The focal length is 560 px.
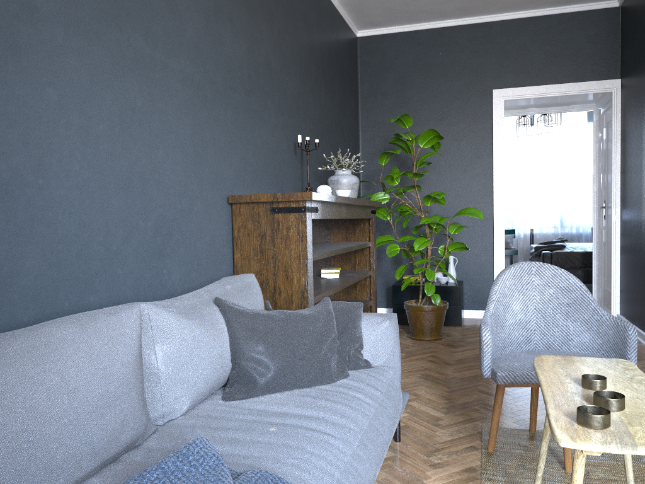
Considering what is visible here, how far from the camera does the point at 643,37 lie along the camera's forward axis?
444 centimetres

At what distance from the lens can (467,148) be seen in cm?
564

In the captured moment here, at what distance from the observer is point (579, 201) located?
9541 millimetres

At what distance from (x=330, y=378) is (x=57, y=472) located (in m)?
1.06

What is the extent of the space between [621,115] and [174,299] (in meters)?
4.79

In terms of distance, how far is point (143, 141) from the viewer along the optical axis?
7.17ft

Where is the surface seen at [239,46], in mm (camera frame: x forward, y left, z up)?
(3053, 453, 1118)

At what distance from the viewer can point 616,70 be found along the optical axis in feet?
17.1

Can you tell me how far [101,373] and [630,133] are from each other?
4941 millimetres

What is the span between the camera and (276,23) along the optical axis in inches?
142

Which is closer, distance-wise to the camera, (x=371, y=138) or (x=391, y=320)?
(x=391, y=320)

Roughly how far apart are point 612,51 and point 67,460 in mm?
5668

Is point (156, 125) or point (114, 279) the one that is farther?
point (156, 125)

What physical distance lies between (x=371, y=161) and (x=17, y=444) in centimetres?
512

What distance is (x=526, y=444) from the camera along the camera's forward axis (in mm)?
2506

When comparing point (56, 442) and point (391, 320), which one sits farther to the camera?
point (391, 320)

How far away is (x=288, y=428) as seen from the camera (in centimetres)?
165

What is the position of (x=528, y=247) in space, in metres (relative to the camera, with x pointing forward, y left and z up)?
(9.83, -3.63, 0.05)

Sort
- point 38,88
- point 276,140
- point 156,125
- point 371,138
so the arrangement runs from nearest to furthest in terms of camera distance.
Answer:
point 38,88
point 156,125
point 276,140
point 371,138

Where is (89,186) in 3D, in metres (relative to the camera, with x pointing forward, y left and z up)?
(1.89, 0.79, 0.22)

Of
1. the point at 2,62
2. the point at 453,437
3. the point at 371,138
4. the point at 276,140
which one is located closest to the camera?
the point at 2,62

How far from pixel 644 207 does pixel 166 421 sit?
4.18 meters

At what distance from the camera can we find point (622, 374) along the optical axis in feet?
5.52
